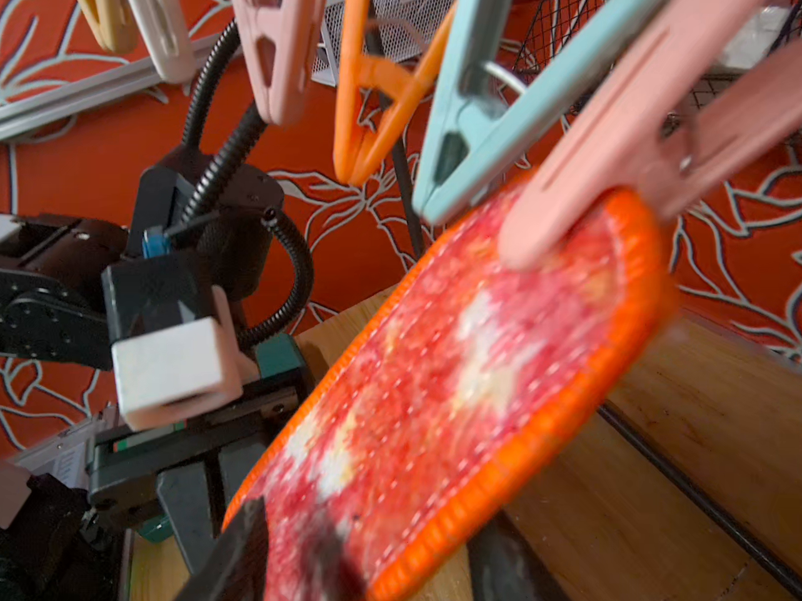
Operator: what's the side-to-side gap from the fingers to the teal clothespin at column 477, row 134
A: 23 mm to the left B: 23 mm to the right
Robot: B
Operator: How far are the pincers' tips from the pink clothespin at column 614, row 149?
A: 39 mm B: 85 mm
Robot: B
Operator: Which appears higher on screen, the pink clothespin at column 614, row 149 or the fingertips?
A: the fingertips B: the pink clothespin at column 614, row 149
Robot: B
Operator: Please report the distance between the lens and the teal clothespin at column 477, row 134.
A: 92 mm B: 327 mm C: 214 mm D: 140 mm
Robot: A
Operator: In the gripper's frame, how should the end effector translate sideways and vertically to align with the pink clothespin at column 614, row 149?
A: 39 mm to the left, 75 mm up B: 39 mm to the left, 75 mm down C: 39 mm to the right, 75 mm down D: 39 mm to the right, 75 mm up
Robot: D
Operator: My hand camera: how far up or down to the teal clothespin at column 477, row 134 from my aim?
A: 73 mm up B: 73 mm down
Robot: A
